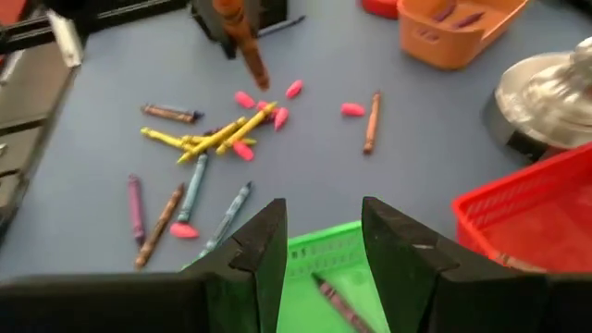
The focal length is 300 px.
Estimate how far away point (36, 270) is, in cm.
29.5
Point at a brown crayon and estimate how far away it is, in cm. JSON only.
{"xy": [146, 250], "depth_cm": 27.9}
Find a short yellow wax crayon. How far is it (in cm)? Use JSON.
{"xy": [265, 111], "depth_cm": 34.6}
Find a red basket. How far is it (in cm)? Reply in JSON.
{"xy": [524, 215], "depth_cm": 24.3}
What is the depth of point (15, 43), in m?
0.578
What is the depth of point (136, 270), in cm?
27.6
